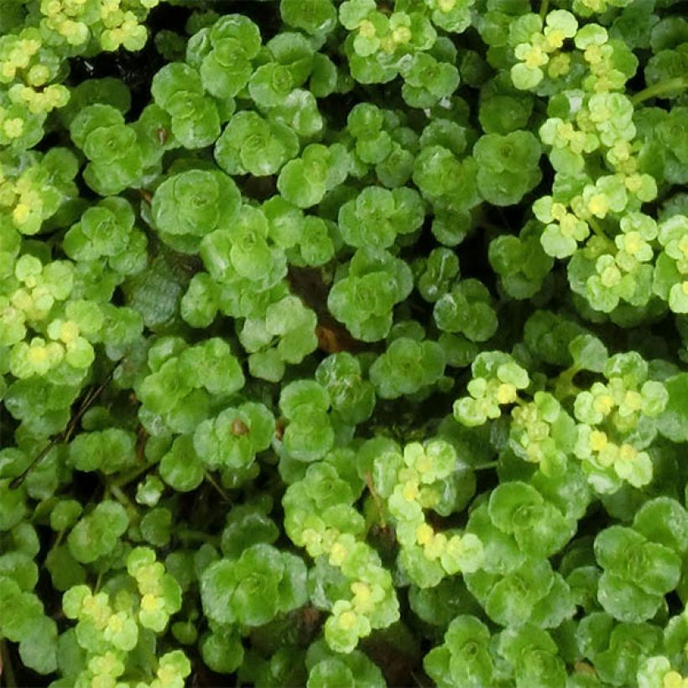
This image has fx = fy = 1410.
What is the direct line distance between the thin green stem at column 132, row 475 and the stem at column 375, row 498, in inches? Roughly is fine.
3
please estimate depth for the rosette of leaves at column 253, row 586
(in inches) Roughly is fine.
13
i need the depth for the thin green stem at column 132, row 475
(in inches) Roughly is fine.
14
